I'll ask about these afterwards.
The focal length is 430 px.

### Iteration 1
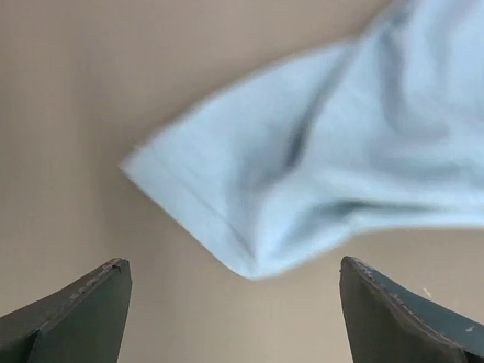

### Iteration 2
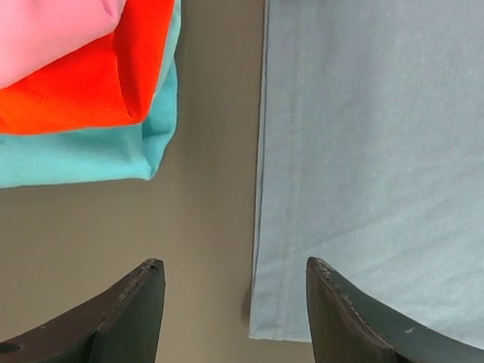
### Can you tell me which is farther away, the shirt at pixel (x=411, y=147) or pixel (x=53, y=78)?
The shirt at pixel (x=411, y=147)

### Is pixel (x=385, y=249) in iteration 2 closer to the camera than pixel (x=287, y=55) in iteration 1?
Yep

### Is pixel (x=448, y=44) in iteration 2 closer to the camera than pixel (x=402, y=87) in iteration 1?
Yep

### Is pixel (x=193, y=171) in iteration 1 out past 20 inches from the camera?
Nope

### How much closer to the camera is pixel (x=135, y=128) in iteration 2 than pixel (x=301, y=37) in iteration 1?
2 inches

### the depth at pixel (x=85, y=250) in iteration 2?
12 inches

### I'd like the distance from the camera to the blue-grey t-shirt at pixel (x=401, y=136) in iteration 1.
12 inches

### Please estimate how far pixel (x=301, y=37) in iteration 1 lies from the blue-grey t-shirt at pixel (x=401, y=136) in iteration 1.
4 inches

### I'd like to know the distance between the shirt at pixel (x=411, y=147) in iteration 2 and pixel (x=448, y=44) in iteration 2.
2 inches

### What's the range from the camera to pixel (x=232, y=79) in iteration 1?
12 inches

